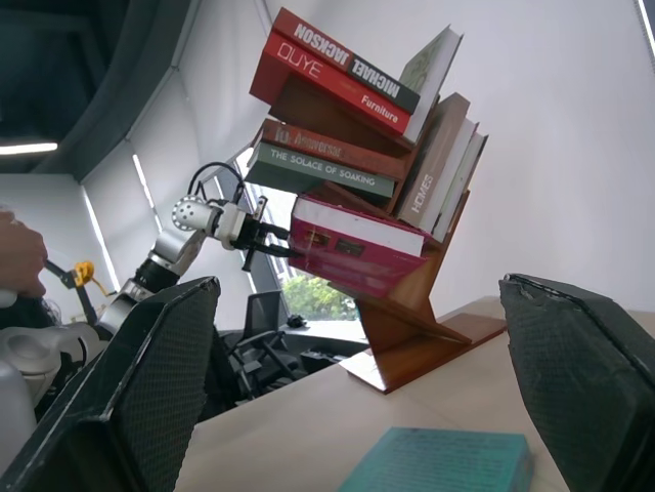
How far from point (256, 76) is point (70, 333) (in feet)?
1.31

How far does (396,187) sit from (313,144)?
0.438 ft

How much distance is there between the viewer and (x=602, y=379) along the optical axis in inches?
2.50

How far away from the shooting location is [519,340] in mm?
92

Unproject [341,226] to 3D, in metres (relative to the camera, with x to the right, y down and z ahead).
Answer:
(0.023, -0.024, 0.491)

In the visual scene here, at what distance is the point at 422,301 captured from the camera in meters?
0.70

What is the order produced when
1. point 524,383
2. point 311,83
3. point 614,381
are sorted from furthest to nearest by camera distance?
point 311,83
point 524,383
point 614,381

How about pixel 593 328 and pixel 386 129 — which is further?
pixel 386 129

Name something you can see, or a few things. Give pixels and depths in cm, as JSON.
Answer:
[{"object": "book", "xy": [354, 251], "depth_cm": 51.9}]

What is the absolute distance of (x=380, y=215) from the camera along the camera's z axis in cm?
54.2

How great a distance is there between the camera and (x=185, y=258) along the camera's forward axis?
601mm

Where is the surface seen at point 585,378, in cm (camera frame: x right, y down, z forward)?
(4.4, 2.2, 6.7)

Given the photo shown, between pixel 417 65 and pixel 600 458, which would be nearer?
pixel 600 458

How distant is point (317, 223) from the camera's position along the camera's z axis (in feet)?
1.61

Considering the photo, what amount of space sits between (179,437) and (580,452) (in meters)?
0.07

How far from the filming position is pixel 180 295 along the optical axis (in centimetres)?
8.1

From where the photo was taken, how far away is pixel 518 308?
92 millimetres

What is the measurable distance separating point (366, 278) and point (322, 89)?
26.1 centimetres
